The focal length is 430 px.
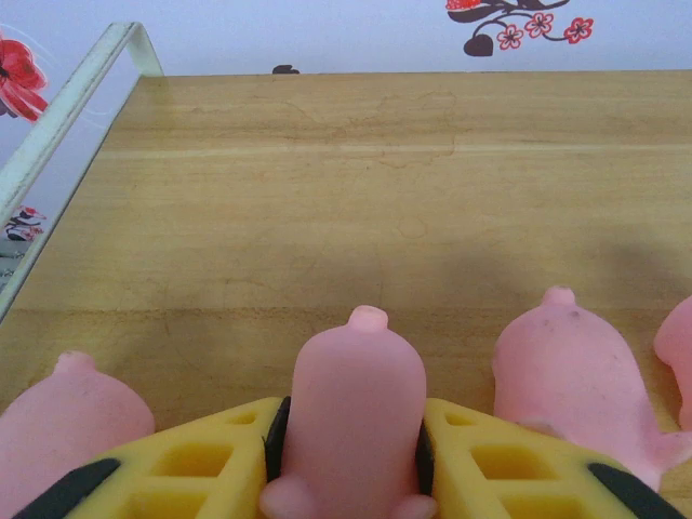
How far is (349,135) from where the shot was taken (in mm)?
168

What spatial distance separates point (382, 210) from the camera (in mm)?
144

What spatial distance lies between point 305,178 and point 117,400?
94mm

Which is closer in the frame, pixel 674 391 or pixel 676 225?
pixel 674 391

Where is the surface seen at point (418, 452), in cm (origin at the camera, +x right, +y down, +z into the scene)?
(1.4, 3.6, 7.9)

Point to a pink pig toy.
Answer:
(356, 389)

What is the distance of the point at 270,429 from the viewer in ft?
0.26

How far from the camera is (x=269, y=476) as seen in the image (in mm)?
81

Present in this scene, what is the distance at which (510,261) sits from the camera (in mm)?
130

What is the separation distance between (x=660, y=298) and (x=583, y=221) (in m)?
0.03

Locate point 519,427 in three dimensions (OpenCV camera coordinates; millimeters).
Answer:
(31, 30, 75)

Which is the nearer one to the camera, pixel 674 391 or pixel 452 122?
pixel 674 391

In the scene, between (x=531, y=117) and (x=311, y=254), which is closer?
(x=311, y=254)

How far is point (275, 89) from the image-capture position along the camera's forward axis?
18.8 cm

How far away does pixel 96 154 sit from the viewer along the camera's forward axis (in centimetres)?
16.8

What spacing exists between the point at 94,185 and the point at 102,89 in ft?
1.04

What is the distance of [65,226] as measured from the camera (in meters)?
0.14
